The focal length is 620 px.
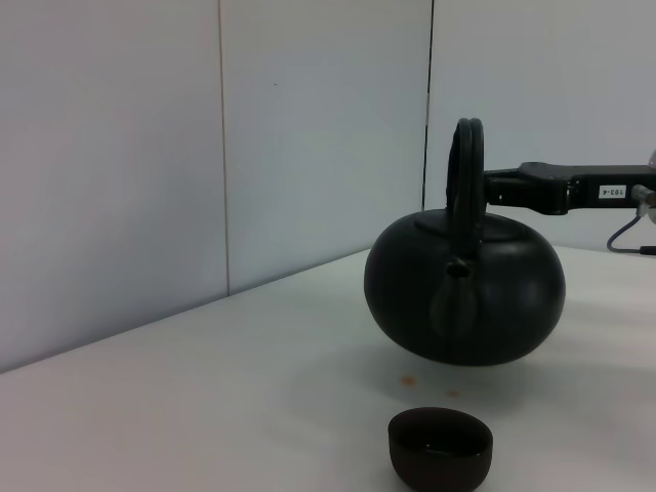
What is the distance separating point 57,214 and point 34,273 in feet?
0.158

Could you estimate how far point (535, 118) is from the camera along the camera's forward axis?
0.836 metres

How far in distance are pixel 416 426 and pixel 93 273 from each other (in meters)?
0.316

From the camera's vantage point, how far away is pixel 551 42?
0.804 metres

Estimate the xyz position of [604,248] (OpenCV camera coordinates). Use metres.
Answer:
(0.371, 0.000, 0.827)

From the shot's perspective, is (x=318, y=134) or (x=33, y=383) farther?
(x=318, y=134)

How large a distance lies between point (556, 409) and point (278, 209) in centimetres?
38.1

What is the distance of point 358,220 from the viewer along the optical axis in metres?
0.821

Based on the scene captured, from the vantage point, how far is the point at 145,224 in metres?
0.556

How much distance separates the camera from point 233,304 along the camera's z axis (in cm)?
61.4

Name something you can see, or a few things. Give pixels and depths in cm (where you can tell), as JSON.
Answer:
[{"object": "teacup", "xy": [440, 449]}, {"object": "teapot", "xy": [482, 288], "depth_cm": 36.2}]

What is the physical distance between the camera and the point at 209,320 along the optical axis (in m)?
0.570

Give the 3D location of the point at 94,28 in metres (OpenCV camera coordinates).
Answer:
(-0.176, -0.171, 0.489)

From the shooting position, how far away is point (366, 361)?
478 millimetres

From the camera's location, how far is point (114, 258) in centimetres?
53.7

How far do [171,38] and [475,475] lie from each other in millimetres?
431

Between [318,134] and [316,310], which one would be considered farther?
[318,134]

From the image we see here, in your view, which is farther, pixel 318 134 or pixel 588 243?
pixel 588 243
